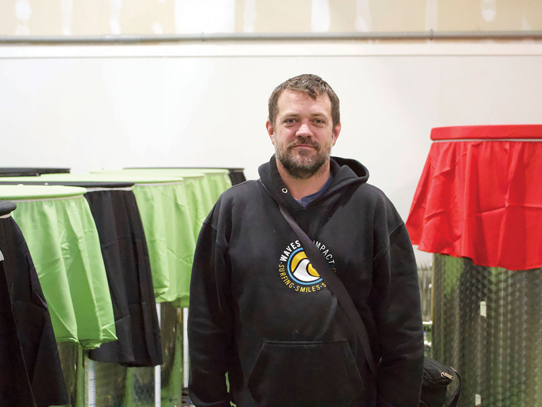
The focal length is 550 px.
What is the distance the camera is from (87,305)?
1.64 metres

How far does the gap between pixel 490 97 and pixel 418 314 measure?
2.80 meters

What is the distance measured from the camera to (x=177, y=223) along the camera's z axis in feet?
7.86

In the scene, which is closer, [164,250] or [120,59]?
[164,250]

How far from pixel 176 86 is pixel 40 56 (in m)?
1.04

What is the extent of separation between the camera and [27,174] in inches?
115

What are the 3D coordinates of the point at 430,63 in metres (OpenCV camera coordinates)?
(1.08, -0.95, 3.75)

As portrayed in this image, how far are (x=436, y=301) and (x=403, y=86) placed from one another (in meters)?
1.78

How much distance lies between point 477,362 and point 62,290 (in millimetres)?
1645

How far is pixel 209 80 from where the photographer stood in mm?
3909

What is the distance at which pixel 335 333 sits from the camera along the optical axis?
1287 mm

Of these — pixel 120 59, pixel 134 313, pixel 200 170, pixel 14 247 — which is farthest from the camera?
pixel 120 59

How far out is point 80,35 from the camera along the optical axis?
3965 mm

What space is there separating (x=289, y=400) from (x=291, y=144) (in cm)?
61

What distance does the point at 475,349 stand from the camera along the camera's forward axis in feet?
7.39

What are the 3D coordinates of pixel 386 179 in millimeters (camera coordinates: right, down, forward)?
(799, -164, 3811)

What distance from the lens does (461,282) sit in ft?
7.57

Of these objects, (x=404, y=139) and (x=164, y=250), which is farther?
(x=404, y=139)

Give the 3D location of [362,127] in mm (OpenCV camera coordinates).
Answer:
(636, -530, 3835)

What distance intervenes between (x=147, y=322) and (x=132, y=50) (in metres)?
2.55

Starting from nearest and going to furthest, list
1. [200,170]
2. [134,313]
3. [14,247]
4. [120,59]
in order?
[14,247] < [134,313] < [200,170] < [120,59]

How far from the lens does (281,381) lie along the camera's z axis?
4.21 feet
